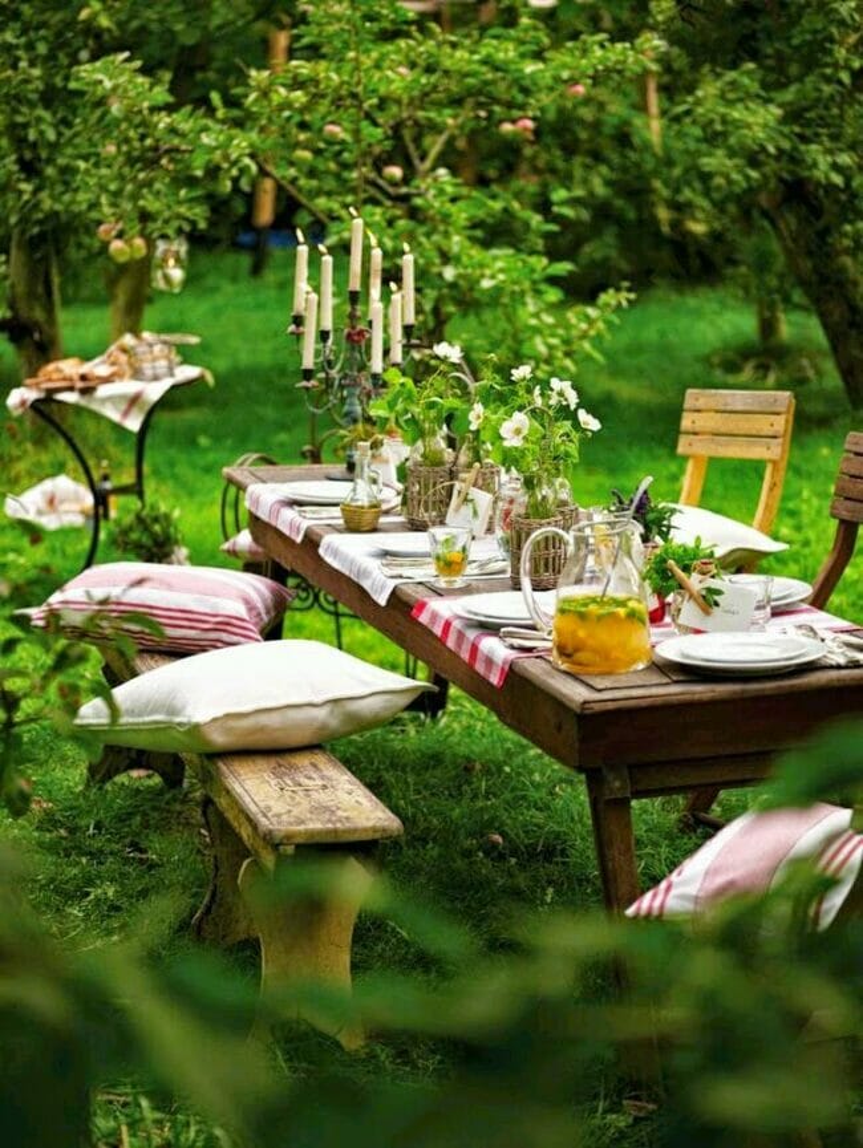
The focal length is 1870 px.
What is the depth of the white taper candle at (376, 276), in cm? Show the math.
Opposite edges: (374, 243), (372, 315)
Real size ≈ 17.4 cm
Size in pixels = √((374 - 372)² + (315 - 243)²) = 72 px
Distance = focal length · real size / size in pixels = 1870 · 17.4 / 72 = 451.9 cm
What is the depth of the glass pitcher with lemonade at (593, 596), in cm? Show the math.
Opposite edges: (584, 521), (584, 676)
Real size ≈ 23.0 cm
Size in pixels = 676 - 521 = 155 px
Distance = focal length · real size / size in pixels = 1870 · 23.0 / 155 = 277.5 cm
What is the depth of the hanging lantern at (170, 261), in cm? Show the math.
Opposite edges: (177, 237), (171, 293)
Real size ≈ 23.1 cm
Size in pixels = √((177 - 171)² + (293 - 237)²) = 56 px
Distance = focal length · real size / size in pixels = 1870 · 23.1 / 56 = 771.4 cm
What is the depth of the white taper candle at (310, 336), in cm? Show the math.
Opposite edges: (312, 290), (307, 372)
Real size ≈ 19.7 cm
Size in pixels = √((312 - 307)² + (372 - 290)²) = 82 px
Distance = focal length · real size / size in pixels = 1870 · 19.7 / 82 = 449.3 cm
